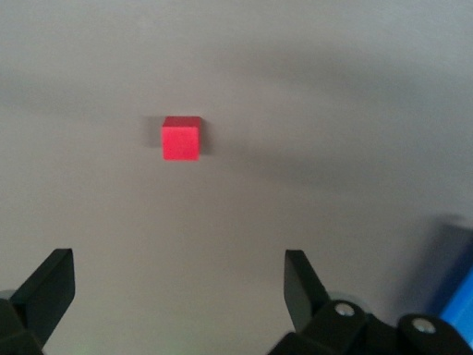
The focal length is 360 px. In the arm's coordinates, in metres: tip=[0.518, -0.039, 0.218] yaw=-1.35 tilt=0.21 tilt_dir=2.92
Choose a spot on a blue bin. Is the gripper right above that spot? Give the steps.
Blue bin: pixel (472, 299)
Spot straight below the gripper: (210, 140)
Gap right in the image ≈ 0.271 m
Gap up in the image ≈ -0.163 m
Image right, in the arm's axes = (cos(yaw), sin(yaw)) = (cos(-1.35), sin(-1.35)) = (0.219, -0.976)
Image up, in the arm's axes = (-sin(yaw), cos(yaw)) = (0.976, 0.219)
Move = gap right × image right + gap up × image up = 0.271 × (0.219, -0.976) + (-0.163) × (0.976, 0.219) = (-0.100, -0.300) m
Target = tip + move = (0.518, -0.039) + (-0.100, -0.300) = (0.418, -0.339) m
Distance to move = √((-0.100)² + (-0.300)²) = 0.316 m
Lined up (within 0.02 m)? 0.316 ≥ 0.02, so no
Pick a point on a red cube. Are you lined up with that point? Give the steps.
Red cube: pixel (181, 139)
Spot straight below the gripper: (210, 140)
Gap right in the image ≈ -0.025 m
Gap up in the image ≈ 0.012 m
Image right, in the arm's axes = (cos(yaw), sin(yaw)) = (cos(-1.35), sin(-1.35)) = (0.219, -0.976)
Image up, in the arm's axes = (-sin(yaw), cos(yaw)) = (0.976, 0.219)
Move = gap right × image right + gap up × image up = -0.025 × (0.219, -0.976) + 0.012 × (0.976, 0.219) = (0.006, 0.027) m
Target = tip + move = (0.518, -0.039) + (0.006, 0.027) = (0.524, -0.012) m
Distance to move = √(0.006² + 0.027²) = 0.028 m
Lined up (within 0.02 m)? 0.028 ≥ 0.02, so no
